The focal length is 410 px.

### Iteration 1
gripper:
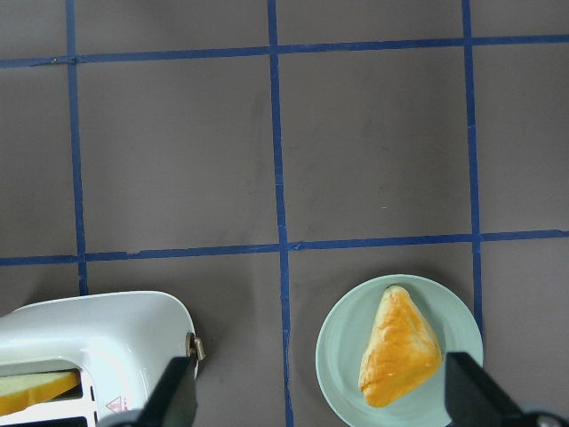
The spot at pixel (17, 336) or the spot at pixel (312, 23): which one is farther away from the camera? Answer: the spot at pixel (312, 23)
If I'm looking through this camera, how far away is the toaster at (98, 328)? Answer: roughly 35.6 centimetres

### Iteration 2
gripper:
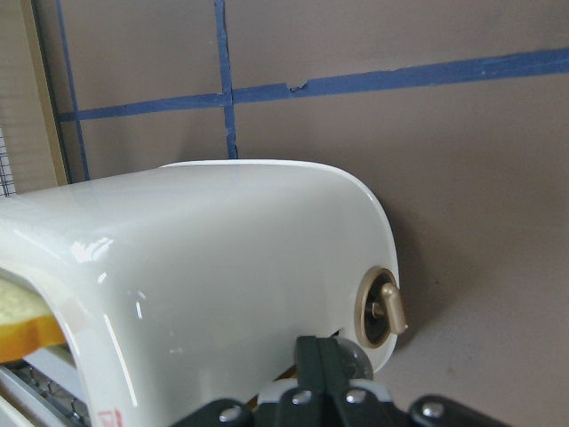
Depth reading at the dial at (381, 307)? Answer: roughly 19.9 centimetres
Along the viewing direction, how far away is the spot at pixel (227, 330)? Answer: roughly 14.4 centimetres
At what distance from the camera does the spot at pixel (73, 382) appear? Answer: roughly 15.9 centimetres
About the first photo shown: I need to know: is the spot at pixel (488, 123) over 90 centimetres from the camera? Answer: nope
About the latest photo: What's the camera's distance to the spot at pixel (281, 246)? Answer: roughly 16.8 centimetres
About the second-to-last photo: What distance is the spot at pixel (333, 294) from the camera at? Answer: roughly 50.6 centimetres
